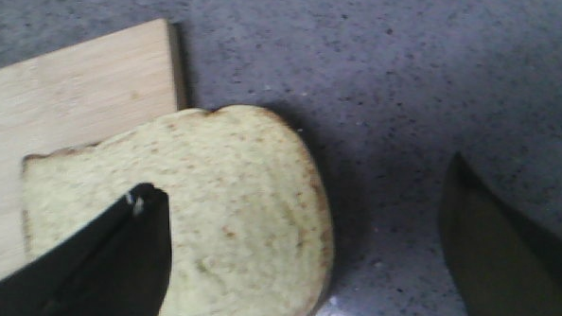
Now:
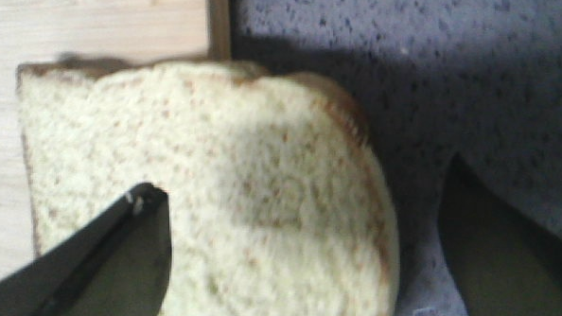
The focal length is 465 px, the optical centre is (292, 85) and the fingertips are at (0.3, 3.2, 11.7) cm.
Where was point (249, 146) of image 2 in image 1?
[218, 152]
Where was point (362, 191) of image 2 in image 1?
[296, 155]
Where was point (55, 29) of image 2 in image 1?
[47, 136]
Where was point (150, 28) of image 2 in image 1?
[131, 113]
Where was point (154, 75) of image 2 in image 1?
[145, 127]
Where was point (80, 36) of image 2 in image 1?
[71, 134]
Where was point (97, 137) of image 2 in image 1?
[97, 187]
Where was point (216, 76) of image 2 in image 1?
[191, 114]
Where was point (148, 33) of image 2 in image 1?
[129, 117]
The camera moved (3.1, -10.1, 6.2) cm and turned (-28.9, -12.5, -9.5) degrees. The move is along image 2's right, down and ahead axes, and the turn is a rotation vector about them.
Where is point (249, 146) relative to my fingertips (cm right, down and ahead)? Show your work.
Match in image 1: (218, 152)
Lens distortion: small
With the camera's turn undone = (218, 152) rotated by (28.9, 12.5, 9.5) degrees = (331, -95)
Shift in y = -95 - 146 = -241 px
Pixels from centre = -95 - 85 = -180 px
Depth = (focal length * move down - pixels from centre * move ahead) / shift = (465 * (-10.1) - (-180) * 6.2) / (-241) = (-4696.5 - (-1116)) / (-241) = -3580.5 / (-241) = 14.9 cm
Right of the camera = (x - centre x) * depth / focal length = (249 - 292) * 14.9 / 465 = -1.4 cm
Down from the camera = (y - centre y) * depth / focal length = (146 - 85) * 14.9 / 465 = 2.0 cm
From the fingertips = (right, down, depth) - fingertips = (-1.4, 2.0, 14.9) - (0.3, 3.2, 11.7) = (-1.7, -1.2, 3.2) cm
Would closing now pinch that exact spot? no
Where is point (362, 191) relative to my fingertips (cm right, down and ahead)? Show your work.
Match in image 1: (296, 155)
Lens distortion: small
With the camera's turn undone = (296, 155) rotated by (28.9, 12.5, 9.5) degrees = (412, -80)
Shift in y = -80 - 191 = -271 px
Pixels from centre = -80 - 85 = -165 px
Depth = (focal length * move down - pixels from centre * move ahead) / shift = (465 * (-10.1) - (-165) * 6.2) / (-271) = (-4696.5 - (-1023)) / (-271) = -3673.5 / (-271) = 13.6 cm
Right of the camera = (x - centre x) * depth / focal length = (362 - 292) * 13.6 / 465 = 2.0 cm
Down from the camera = (y - centre y) * depth / focal length = (191 - 85) * 13.6 / 465 = 3.1 cm
From the fingertips = (right, down, depth) - fingertips = (2.0, 3.1, 13.6) - (0.3, 3.2, 11.7) = (1.7, -0.1, 1.9) cm
Would closing now pinch that exact spot? no
